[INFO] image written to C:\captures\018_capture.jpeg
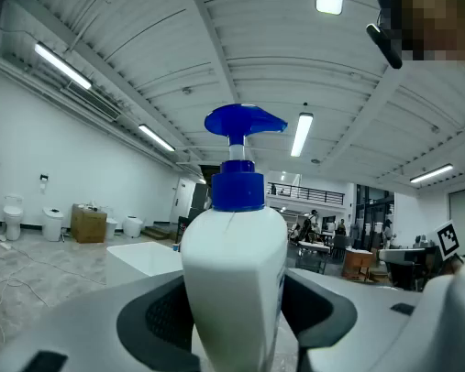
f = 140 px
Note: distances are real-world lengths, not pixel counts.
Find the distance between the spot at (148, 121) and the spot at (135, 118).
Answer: It comes to 0.33 m.
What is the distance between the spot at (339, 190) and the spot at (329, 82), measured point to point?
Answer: Close to 5.22 m.
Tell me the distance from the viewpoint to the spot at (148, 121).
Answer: Around 2.98 m.
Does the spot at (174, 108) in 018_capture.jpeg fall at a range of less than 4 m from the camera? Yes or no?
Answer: yes
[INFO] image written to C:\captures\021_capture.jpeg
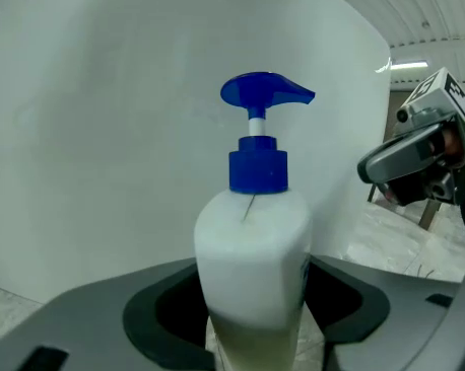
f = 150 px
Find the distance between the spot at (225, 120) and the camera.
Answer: I'd estimate 0.19 m.
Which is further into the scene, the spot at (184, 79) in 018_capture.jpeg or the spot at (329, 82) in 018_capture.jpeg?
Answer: The spot at (184, 79) in 018_capture.jpeg is more distant.
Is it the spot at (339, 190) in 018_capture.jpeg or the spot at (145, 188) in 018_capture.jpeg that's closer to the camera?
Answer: Closer: the spot at (145, 188) in 018_capture.jpeg
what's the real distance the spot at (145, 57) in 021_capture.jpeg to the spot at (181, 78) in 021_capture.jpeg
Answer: Somewhere around 0.06 m.
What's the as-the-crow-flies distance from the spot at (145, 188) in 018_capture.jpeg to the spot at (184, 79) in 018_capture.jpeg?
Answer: Around 3.71 m, point to point.
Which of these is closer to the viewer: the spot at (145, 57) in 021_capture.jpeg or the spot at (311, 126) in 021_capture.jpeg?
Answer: the spot at (145, 57) in 021_capture.jpeg
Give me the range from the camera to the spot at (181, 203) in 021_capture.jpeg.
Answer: Its depth is about 0.20 m.
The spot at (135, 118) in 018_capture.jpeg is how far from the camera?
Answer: Roughly 2.85 m from the viewpoint.
